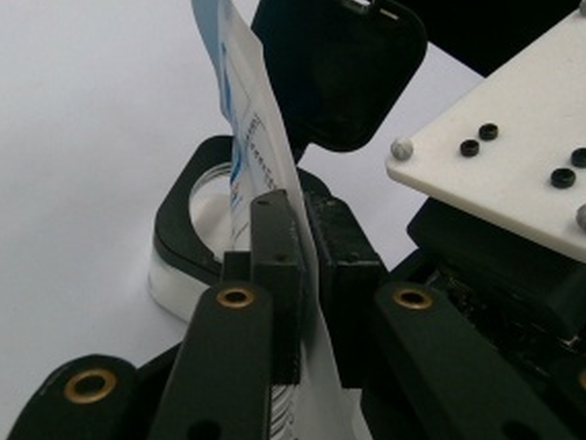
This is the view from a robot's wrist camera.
For this image, is the camera closer to the point at 198,194 or not, when compared with the point at 11,144? Write 1 for yes and 0 for no. -> 1
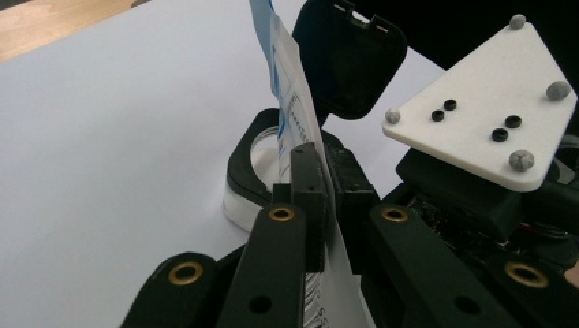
For this image, is the camera closer to the point at 385,182 or not, when compared with the point at 159,220? Write 1 for yes and 0 for no. -> 0
